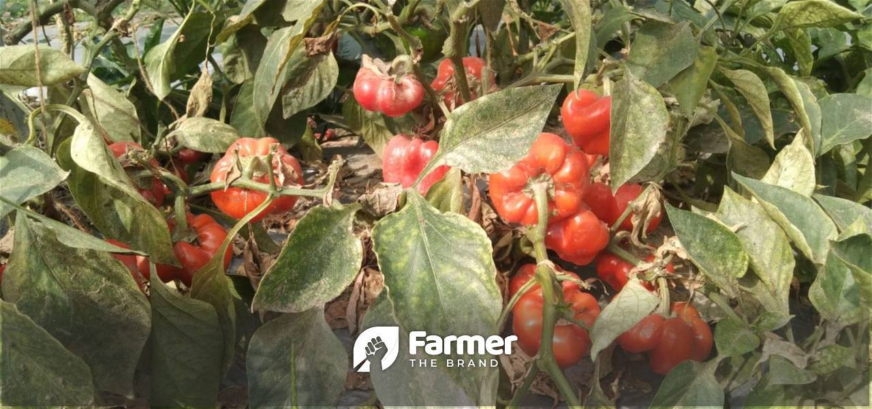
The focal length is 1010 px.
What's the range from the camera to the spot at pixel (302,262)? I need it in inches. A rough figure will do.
25 in

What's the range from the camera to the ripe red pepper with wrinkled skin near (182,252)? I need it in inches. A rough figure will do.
28 in

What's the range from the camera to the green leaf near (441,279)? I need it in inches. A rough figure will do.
24 in

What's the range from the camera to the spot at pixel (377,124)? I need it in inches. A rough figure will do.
36 in

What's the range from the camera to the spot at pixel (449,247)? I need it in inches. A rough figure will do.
24 in

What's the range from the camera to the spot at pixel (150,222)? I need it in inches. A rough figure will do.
27 in

